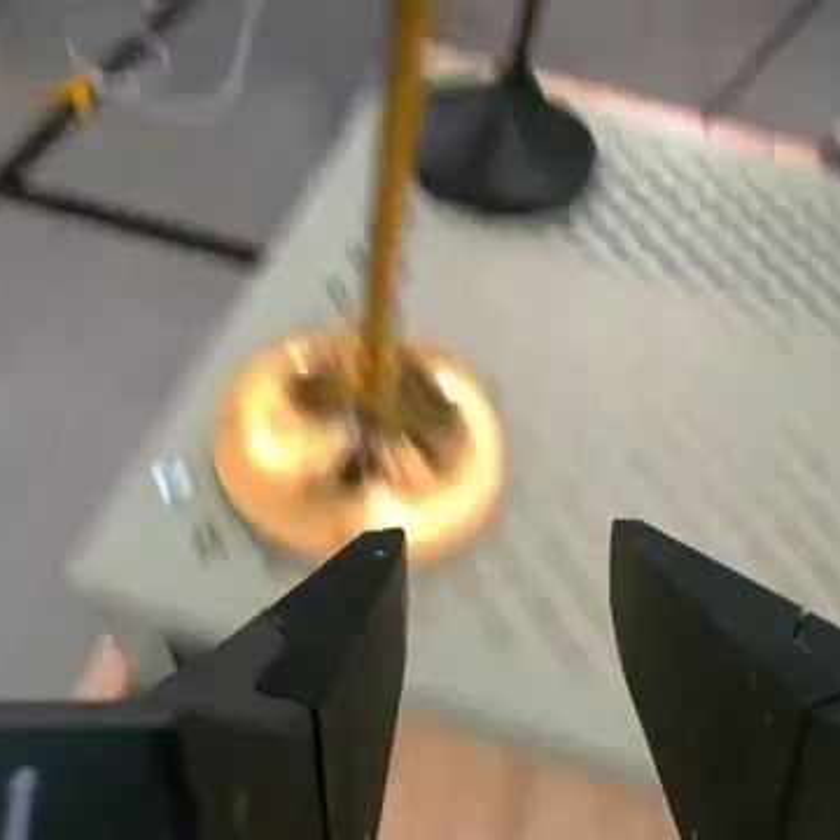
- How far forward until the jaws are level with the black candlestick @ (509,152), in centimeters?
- 15.3 cm more.
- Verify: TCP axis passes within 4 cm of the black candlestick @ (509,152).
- No
